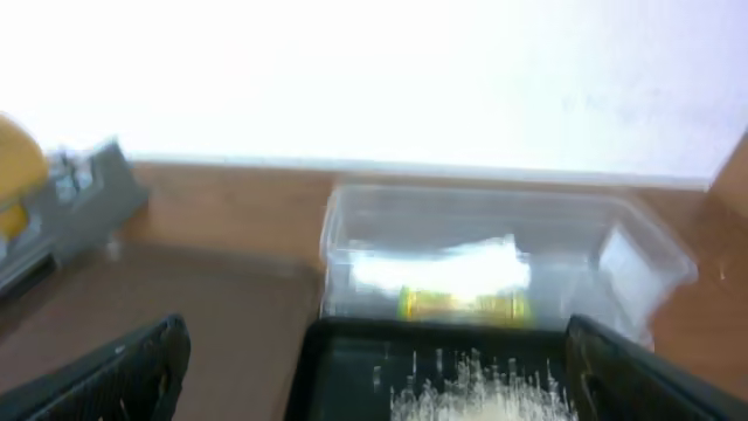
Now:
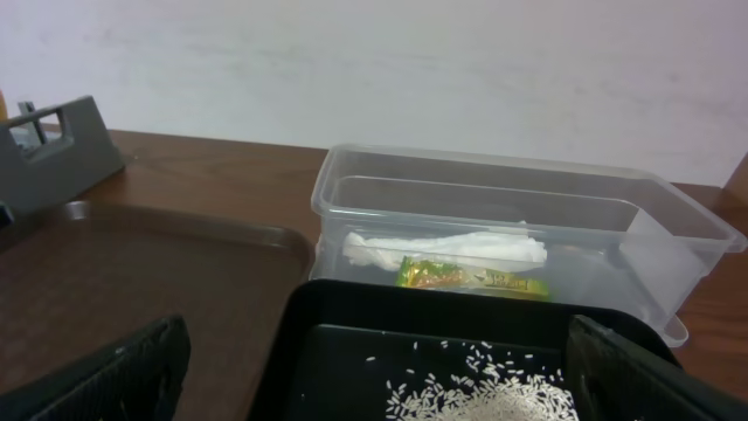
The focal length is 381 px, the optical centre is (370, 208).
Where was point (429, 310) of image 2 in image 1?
[425, 336]
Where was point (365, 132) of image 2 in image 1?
[366, 154]
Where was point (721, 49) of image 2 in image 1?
[700, 65]
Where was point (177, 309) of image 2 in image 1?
[208, 342]
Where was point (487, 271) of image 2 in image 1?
[477, 297]
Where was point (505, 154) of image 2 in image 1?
[499, 169]
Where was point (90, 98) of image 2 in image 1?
[116, 146]
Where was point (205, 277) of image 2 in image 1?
[230, 310]
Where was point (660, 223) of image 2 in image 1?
[632, 248]
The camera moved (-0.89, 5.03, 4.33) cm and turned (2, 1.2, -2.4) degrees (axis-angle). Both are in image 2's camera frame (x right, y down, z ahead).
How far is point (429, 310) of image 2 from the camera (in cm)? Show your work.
Same point in image 1: (425, 336)
Lens distortion: small
Without the rotation = (425, 336) rotated by (-2, -1.2, 2.4) degrees = (412, 353)
Disparity in y = 353 − 310 = 43 px
Pixels from centre = 353 − 208 = 145 px
Depth = (focal length × move down − pixels from centre × move ahead) ÷ disparity = (381 × 5.03 − 145 × 4.33) ÷ 43 = (1916.43 − 627.85) ÷ 43 = 1288.58 ÷ 43 = 30.0 cm
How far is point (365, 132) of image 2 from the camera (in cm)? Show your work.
Same point in image 1: (366, 154)
Lens distortion: small
Without the rotation = (366, 154) rotated by (-2, -1.2, 2.4) degrees = (360, 167)
Disparity in y = 167 − 132 = 35 px
Pixels from centre = 167 − 208 = -41 px
Depth = (focal length × move down − pixels from centre × move ahead) ÷ disparity = (381 × 5.03 − (-41) × 4.33) ÷ 35 = (1916.43 − (-177.53)) ÷ 35 = 2093.96 ÷ 35 = 59.8 cm
